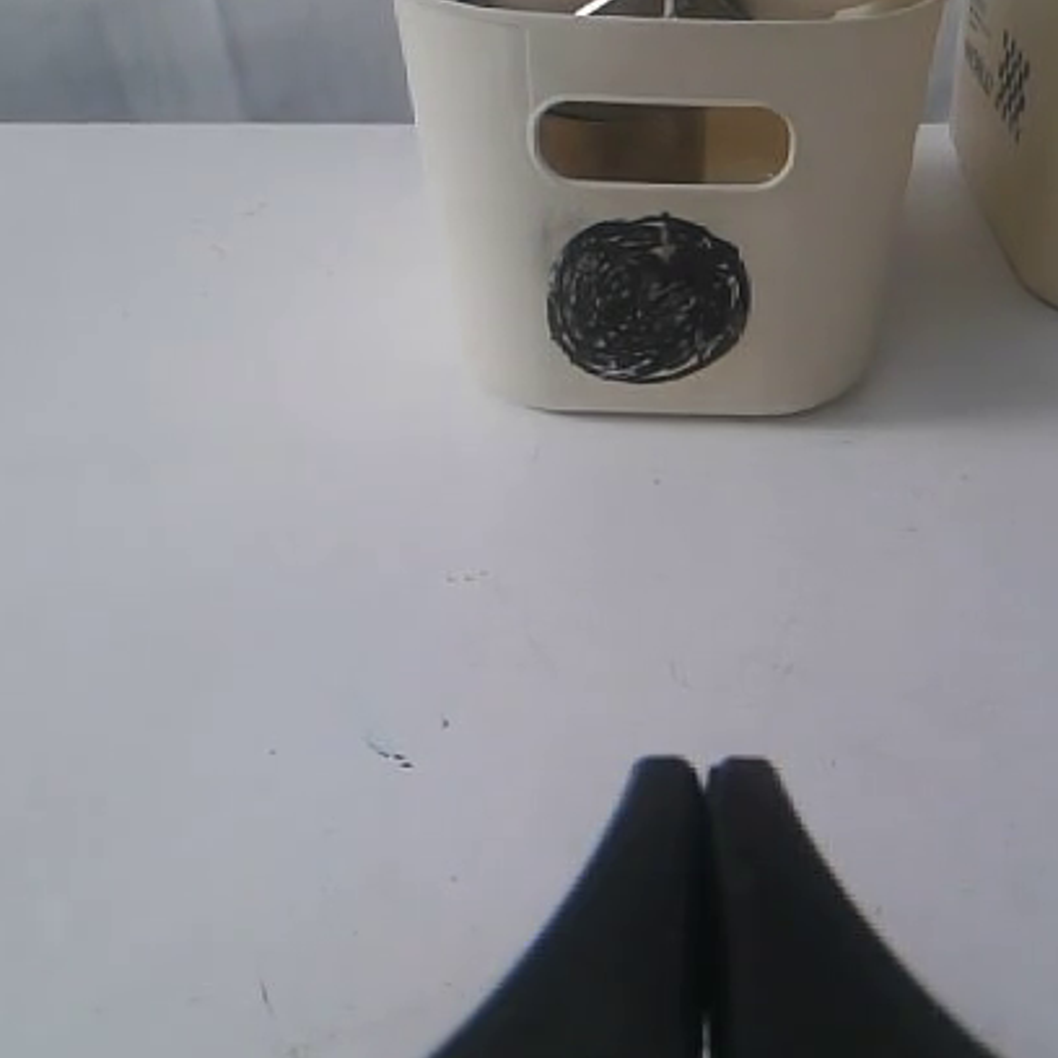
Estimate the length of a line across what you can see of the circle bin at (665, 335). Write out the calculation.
Real size ≈ 15.1 cm
Opposite edges: (425, 178), (903, 185)
Size in the image = √((903 − 425)² + (185 − 178)²) = 478 px
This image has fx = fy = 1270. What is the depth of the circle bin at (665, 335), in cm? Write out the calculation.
Distance = focal length × real size / size in the image = 1270 × 15.1 / 478 = 40.1 cm
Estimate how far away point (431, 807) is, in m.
0.313
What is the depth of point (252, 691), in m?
0.343
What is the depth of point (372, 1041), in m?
0.263
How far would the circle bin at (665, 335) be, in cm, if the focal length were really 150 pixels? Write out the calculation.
Distance = focal length × real size / size in the image = 150 × 15.1 / 478 = 4.7 cm
